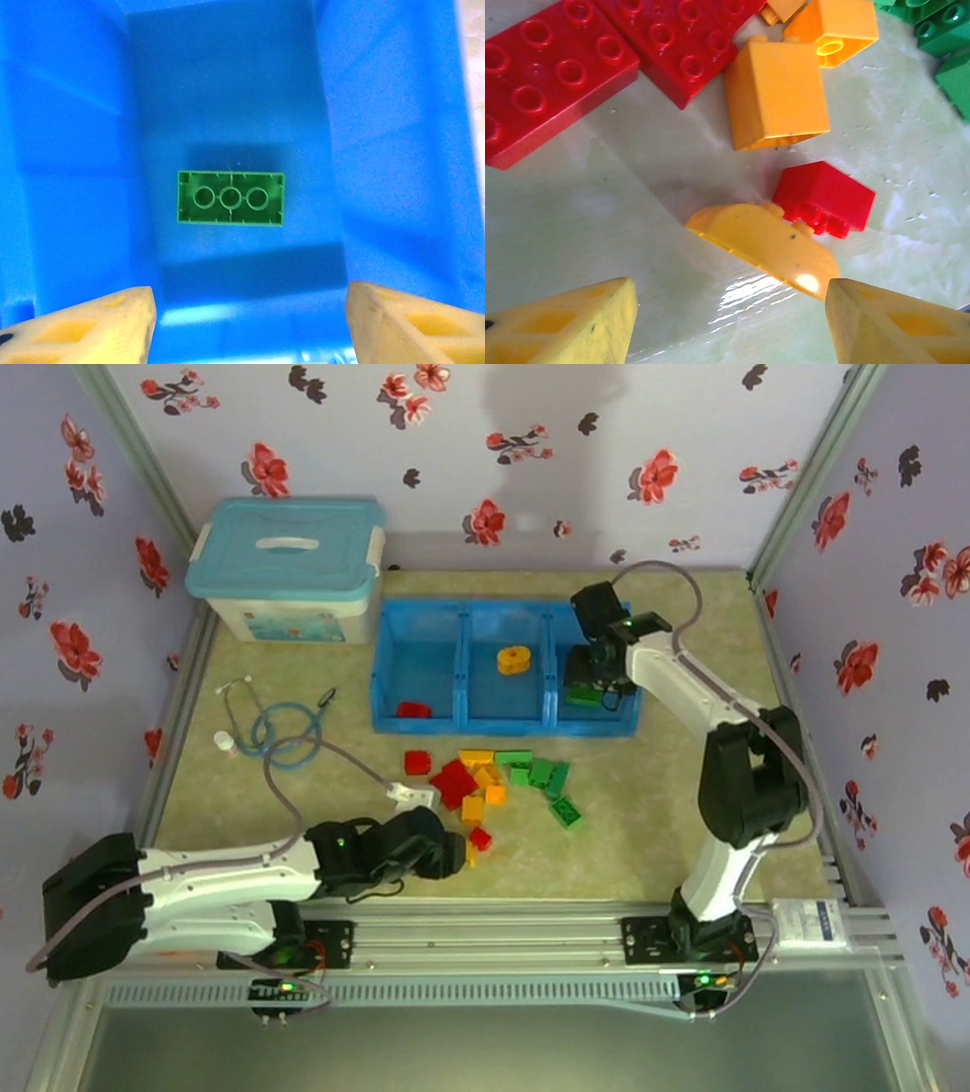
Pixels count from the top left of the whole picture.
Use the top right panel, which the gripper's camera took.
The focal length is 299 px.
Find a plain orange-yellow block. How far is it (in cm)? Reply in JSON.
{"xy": [777, 95], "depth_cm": 11.7}
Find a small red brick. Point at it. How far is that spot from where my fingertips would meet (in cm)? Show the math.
Where the fingertips would meet: pixel (731, 274), depth: about 9.5 cm
Small red brick: pixel (826, 199), depth: about 12.2 cm
Ahead = object depth - fingertip depth = 12.2 - 9.5 = 2.7 cm
Right of the fingertips: about 4.0 cm
Down from the fingertips: about -2.3 cm
Total distance = sqrt(ahead^2 + right^2 + down^2) = sqrt(2.7^2 + 4.0^2 + (-2.3)^2) = 5.3 cm
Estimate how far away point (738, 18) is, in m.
0.128
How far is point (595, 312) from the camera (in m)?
0.068
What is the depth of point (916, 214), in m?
0.182
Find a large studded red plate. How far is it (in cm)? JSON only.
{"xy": [553, 76], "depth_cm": 10.0}
